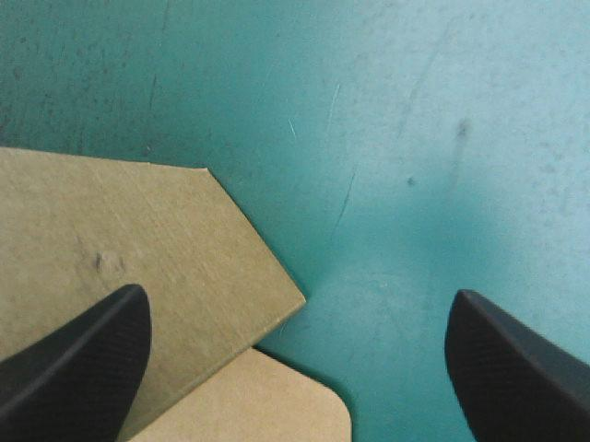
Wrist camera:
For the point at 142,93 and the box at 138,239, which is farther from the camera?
The point at 142,93

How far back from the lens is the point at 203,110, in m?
About 0.289m

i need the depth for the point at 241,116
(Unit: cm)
About 28.1cm

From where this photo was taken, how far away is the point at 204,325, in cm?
About 17.4cm

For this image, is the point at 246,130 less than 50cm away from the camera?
Yep

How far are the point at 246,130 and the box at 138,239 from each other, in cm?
About 11.9cm

